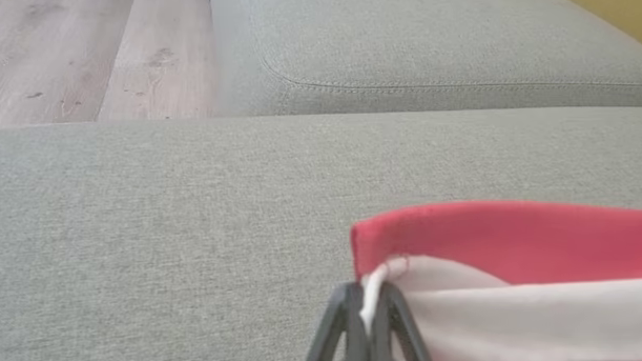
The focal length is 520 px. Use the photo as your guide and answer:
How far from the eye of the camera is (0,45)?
1.474 meters

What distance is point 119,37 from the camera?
1.576m

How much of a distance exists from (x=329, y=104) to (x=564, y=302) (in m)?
0.435

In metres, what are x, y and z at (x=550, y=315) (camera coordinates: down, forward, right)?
(0.030, 0.108, 0.051)

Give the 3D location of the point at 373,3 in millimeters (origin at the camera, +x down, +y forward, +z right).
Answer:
(-214, 662, 66)

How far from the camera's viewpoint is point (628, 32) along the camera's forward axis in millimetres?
780

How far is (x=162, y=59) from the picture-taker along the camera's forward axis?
4.753 ft

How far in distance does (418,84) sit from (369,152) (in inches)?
9.87

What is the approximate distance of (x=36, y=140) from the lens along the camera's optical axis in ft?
1.111

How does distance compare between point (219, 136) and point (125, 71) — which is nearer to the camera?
point (219, 136)

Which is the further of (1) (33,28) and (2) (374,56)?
(1) (33,28)

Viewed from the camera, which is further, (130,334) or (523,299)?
(130,334)

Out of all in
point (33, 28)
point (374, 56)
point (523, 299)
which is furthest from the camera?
point (33, 28)

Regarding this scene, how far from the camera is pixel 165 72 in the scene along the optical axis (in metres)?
1.379

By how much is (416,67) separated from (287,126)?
249 millimetres

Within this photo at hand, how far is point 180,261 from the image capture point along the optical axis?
0.225 m

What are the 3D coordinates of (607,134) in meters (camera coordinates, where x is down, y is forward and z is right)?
(-0.034, 0.364, 0.208)

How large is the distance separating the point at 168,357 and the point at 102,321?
0.032m

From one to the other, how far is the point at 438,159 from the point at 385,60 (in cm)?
26.9

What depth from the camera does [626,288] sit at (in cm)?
11.1

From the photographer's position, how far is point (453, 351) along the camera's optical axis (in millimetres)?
105

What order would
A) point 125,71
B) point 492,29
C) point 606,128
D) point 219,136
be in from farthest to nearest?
point 125,71 > point 492,29 > point 606,128 > point 219,136

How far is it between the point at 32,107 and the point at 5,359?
1.144 m
